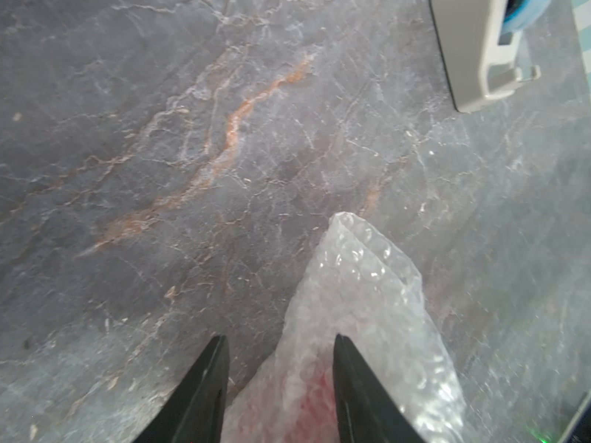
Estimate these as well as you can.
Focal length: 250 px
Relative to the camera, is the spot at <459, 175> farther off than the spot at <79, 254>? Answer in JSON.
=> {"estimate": true}
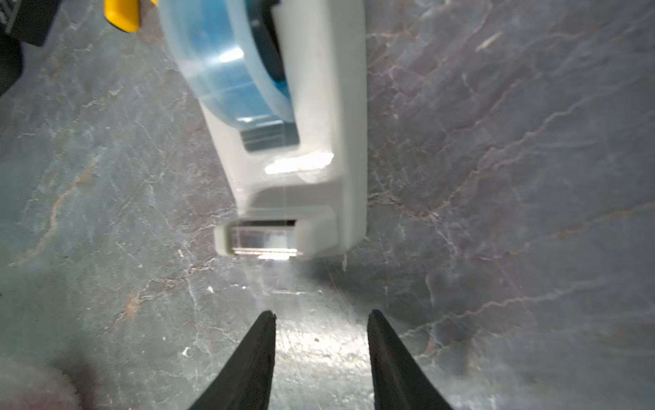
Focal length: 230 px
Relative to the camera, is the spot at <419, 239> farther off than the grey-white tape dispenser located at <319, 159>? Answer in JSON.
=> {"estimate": true}
